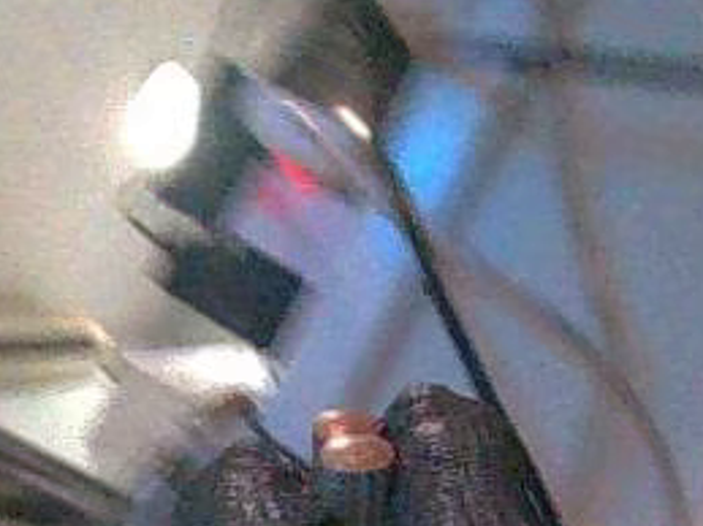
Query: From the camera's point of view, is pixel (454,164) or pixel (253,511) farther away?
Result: pixel (454,164)
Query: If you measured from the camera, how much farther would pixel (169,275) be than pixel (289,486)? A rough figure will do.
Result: roughly 0.49 metres
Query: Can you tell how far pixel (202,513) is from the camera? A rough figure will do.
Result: roughly 0.08 metres
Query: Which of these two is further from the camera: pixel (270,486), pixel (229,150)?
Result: pixel (229,150)
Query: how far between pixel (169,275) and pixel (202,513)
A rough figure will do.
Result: roughly 0.50 metres
